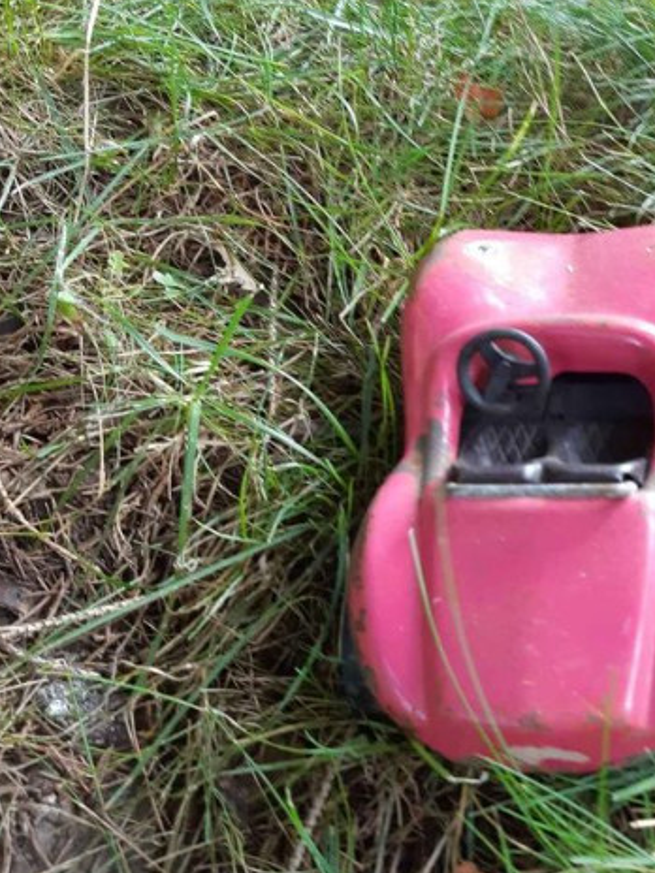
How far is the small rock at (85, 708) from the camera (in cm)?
40.8
